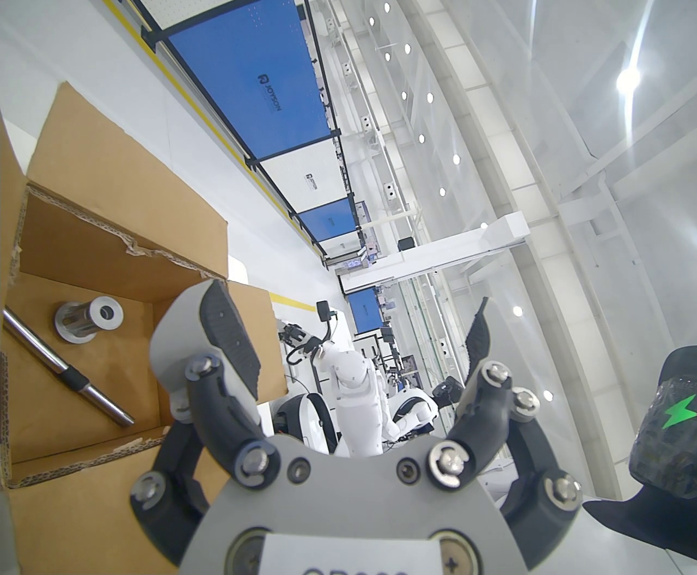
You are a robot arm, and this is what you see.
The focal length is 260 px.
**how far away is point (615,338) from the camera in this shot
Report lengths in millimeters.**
4326 mm

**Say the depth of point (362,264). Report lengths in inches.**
258.2 in

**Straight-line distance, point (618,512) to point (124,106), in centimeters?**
233.3 cm

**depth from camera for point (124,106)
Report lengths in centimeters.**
133.5 cm

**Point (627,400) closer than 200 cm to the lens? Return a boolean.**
False

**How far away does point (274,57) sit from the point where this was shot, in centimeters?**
201.3 cm

